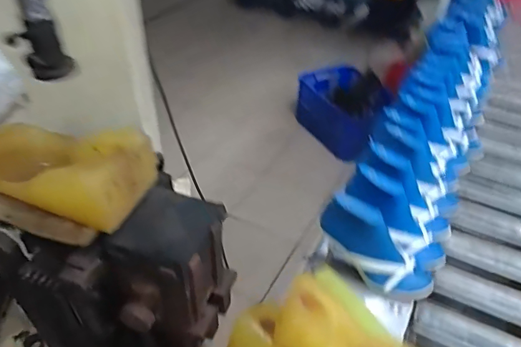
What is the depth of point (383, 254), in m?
0.87
